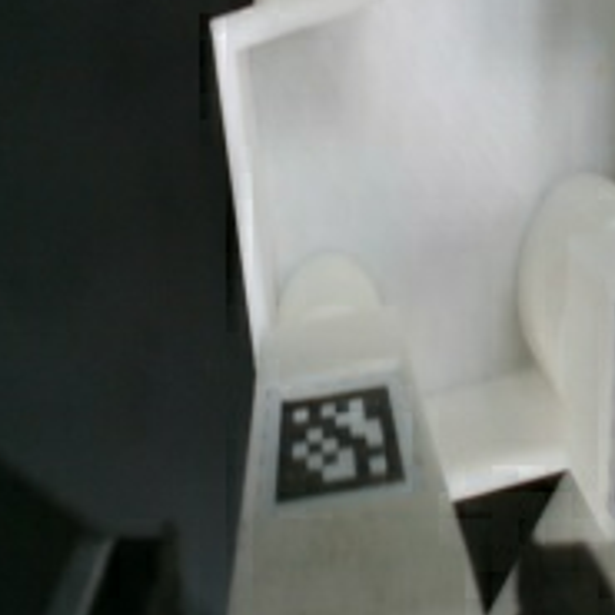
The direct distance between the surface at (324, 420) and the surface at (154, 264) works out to 7 centimetres.
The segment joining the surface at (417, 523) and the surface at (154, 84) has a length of 10 centimetres.
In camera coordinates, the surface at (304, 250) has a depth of 14 centimetres.
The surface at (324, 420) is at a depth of 9 centimetres.
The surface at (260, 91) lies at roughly 13 centimetres from the camera.
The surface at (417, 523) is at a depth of 8 centimetres.
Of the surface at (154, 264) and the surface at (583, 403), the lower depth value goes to the surface at (583, 403).
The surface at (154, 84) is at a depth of 14 centimetres.
